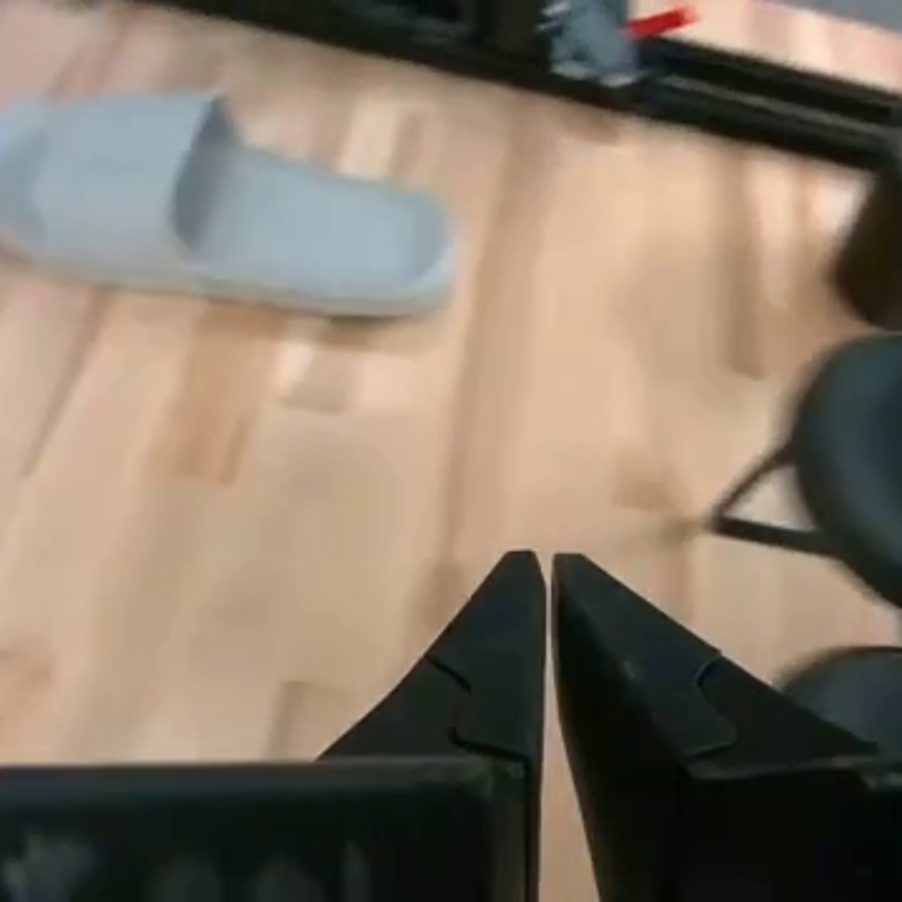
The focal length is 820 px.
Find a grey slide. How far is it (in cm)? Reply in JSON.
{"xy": [121, 189], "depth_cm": 38.1}
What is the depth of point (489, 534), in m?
0.386
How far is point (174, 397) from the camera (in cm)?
39.4
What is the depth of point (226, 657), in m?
0.338
